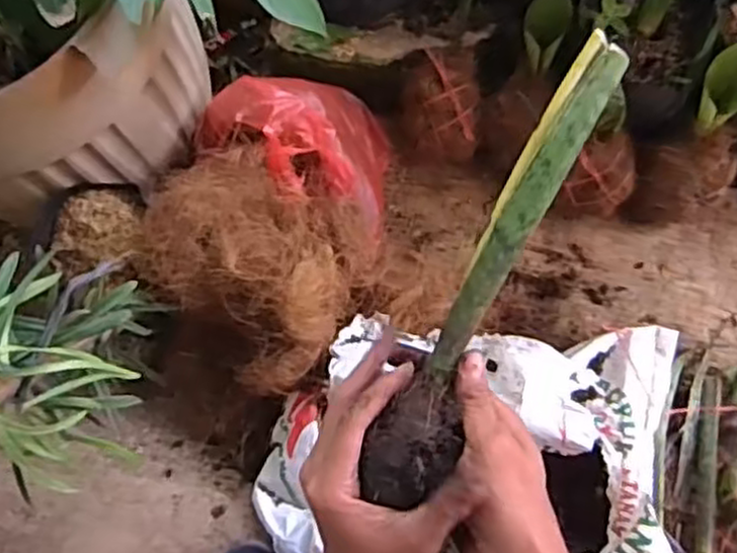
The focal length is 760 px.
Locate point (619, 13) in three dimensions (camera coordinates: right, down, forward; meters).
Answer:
(0.234, -0.245, 0.710)

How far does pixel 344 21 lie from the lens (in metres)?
0.79

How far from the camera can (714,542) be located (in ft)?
2.37

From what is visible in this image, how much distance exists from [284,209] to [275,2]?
0.16 m

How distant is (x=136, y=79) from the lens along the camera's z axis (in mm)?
613

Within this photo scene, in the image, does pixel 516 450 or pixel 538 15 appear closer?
pixel 516 450

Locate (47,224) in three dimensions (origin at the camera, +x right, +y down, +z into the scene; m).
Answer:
(-0.282, -0.046, 0.669)

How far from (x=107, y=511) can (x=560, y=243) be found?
1.671 ft

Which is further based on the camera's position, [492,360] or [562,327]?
[562,327]

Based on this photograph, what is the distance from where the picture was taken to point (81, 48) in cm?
53.1

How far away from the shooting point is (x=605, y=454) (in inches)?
26.71

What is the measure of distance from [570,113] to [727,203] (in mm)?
466

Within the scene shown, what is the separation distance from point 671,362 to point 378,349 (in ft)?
1.42

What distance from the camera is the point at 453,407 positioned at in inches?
17.45

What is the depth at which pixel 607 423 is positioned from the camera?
0.70 m

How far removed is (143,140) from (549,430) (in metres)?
0.43

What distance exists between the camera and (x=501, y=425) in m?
0.43

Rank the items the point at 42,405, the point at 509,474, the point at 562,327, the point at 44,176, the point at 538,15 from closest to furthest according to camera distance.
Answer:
the point at 509,474, the point at 42,405, the point at 44,176, the point at 538,15, the point at 562,327

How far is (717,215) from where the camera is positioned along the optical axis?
2.668 ft

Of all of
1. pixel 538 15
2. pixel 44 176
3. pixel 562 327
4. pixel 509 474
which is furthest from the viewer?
pixel 562 327

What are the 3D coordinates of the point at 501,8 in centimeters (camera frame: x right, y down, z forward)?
(14.6, -29.3, 83.4)

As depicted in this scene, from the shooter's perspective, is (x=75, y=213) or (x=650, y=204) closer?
(x=75, y=213)

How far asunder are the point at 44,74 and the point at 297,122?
0.22 metres
